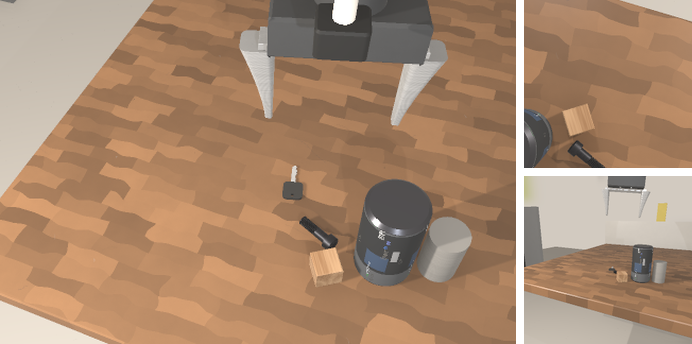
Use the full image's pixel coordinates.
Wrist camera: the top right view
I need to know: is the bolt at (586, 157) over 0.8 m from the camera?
no
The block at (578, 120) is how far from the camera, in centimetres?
It's 31.4 cm away.
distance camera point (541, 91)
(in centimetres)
Roughly 34.3 cm.
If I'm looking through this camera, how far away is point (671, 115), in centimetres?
About 35.3 cm.
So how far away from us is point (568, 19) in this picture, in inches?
Maybe 13.9 in.
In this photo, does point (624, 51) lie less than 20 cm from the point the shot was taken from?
no
